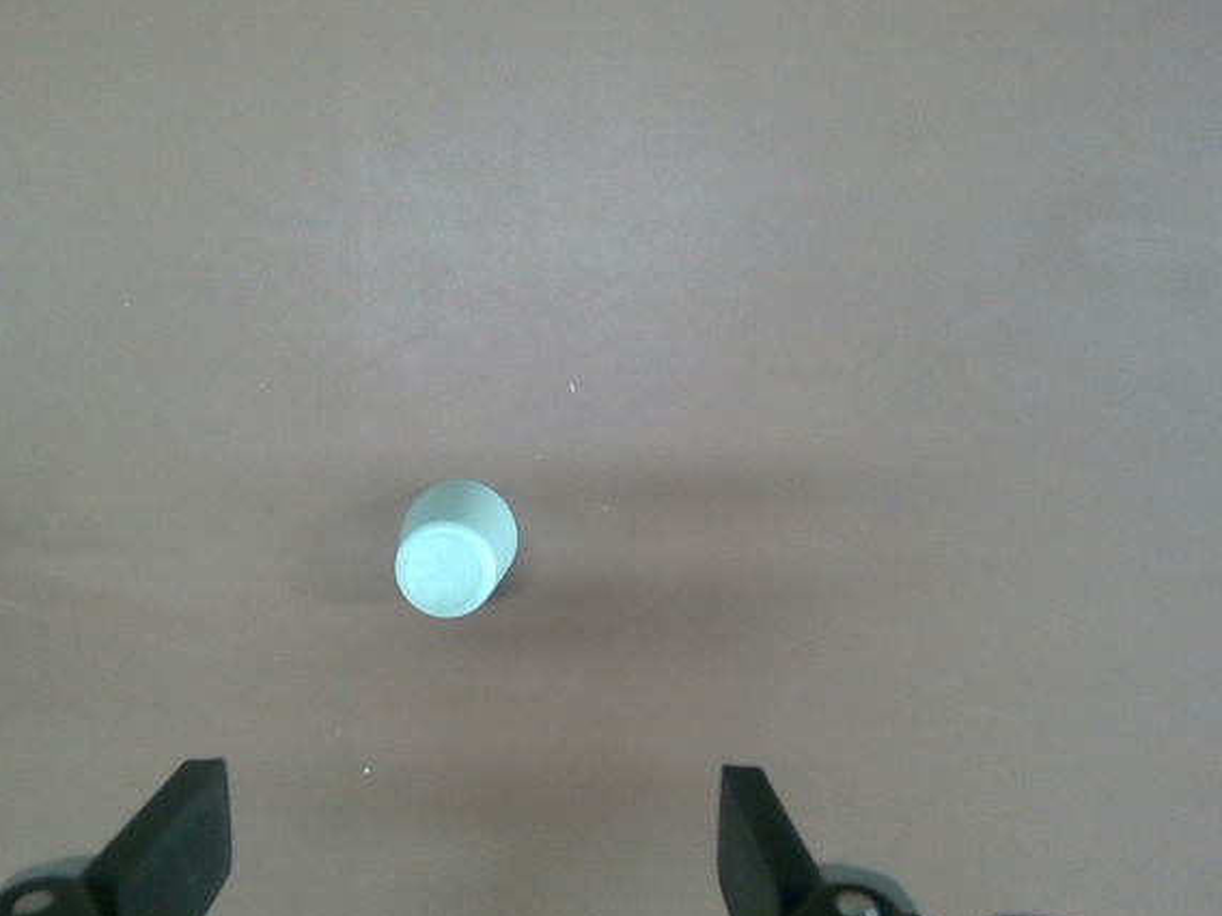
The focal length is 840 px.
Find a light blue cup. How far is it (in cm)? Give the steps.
Position in the image: (457, 544)
Opposite edges: (404, 524), (504, 574)
Span in the image = sqrt((504 - 404)^2 + (574 - 524)^2) = 112 px
Actual span: about 6.3 cm
Distance = focal length * actual span / span in the image = 840 * 6.3 / 112 = 47.2 cm
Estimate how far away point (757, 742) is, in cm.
57.0
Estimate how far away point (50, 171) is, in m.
0.512
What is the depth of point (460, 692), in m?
0.566
